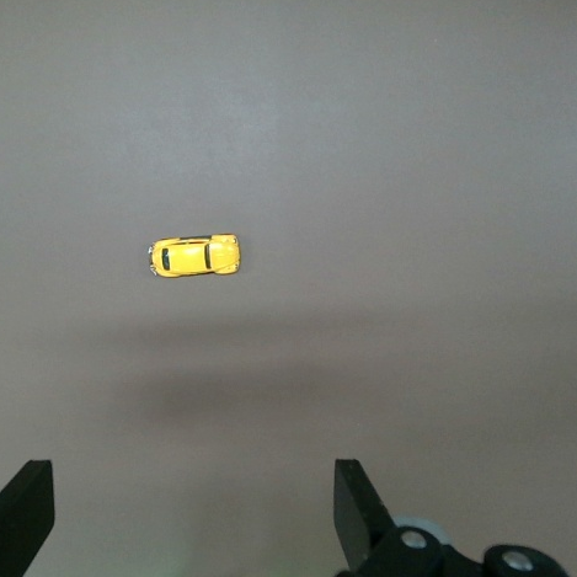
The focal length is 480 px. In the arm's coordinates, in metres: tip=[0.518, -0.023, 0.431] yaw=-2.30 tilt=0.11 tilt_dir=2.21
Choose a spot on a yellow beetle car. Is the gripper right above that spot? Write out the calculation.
Yellow beetle car: at (214, 254)
Where the gripper would land: (224, 270)
Gap right in the picture: about -0.012 m
Gap up in the picture: about 0.020 m
Picture right, in the arm's axes = (cos(yaw), sin(yaw)) = (cos(-2.30), sin(-2.30)) = (-0.666, -0.746)
Picture up, in the arm's axes = (-sin(yaw), cos(yaw)) = (0.746, -0.666)
Move = gap right * picture right + gap up * picture up = -0.012 * (-0.666, -0.746) + 0.020 * (0.746, -0.666) = (0.023, -0.004) m
Target = tip + move = (0.518, -0.023) + (0.023, -0.004) = (0.541, -0.027) m
Length of the move = sqrt(0.023^2 + (-0.004)^2) = 0.023 m
Lined up (within 0.02 m)? 0.023 >= 0.02, so no
